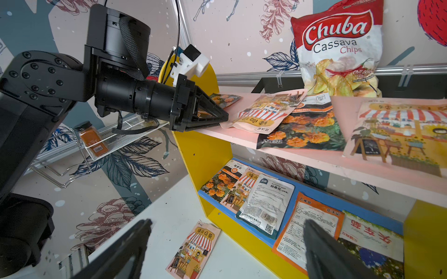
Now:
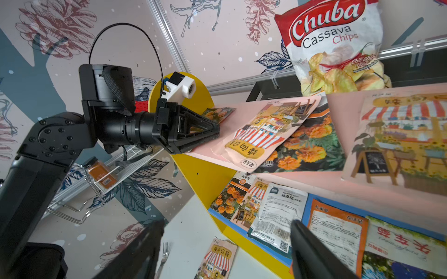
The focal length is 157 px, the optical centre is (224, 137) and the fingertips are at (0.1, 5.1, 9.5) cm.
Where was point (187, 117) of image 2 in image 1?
[200, 100]
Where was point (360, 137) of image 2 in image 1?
[358, 129]
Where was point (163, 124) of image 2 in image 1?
[183, 104]
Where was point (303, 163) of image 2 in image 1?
[310, 143]
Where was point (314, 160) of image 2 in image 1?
[319, 142]
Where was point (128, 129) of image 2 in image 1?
[138, 97]
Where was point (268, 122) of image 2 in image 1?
[269, 105]
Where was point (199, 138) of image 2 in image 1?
[209, 123]
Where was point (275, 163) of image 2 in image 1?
[284, 141]
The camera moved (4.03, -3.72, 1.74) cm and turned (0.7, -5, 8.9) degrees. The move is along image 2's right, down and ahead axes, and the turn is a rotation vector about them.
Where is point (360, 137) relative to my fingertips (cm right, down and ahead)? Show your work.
Match in image 1: (358, 129)
Lens distortion: small
Without the rotation = (358, 129) rotated by (-0.7, 5, -8.9) degrees = (380, 107)
Parallax in y = 107 - 137 = -30 px
Pixels from centre = 107 - 137 = -30 px
Depth = (focal length * move down - pixels from centre * move ahead) / parallax = (157 * (-3.72) - (-30) * 1.74) / (-30) = (-584.04 - (-52.2)) / (-30) = -531.84 / (-30) = 17.7 cm
Right of the camera = (x - centre x) * depth / focal length = (360 - 224) * 17.7 / 157 = 15.3 cm
Down from the camera = (y - centre y) * depth / focal length = (137 - 137) * 17.7 / 157 = 0.0 cm
Offset = (right, down, depth) - fingertips = (15.3, 0.0, 17.7) - (0.1, 5.1, 9.5) = (15.2, -5.1, 8.2) cm
Would closing now pinch that exact spot? no
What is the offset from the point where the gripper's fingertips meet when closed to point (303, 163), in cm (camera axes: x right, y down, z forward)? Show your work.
Match in image 1: (310, 143)
Lens distortion: small
Without the rotation = (310, 143) rotated by (-0.7, 5, -8.9) degrees = (329, 130)
Parallax in y = 130 - 163 = -33 px
Pixels from centre = 130 - 137 = -7 px
Depth = (focal length * move down - pixels from centre * move ahead) / parallax = (157 * (-3.72) - (-7) * 1.74) / (-33) = (-584.04 - (-12.18)) / (-33) = -571.86 / (-33) = 17.3 cm
Right of the camera: about 8.8 cm
Down from the camera: about 2.7 cm
Offset = (right, down, depth) - fingertips = (8.8, 2.7, 17.3) - (0.1, 5.1, 9.5) = (8.7, -2.4, 7.8) cm
Would closing now pinch that exact spot? no
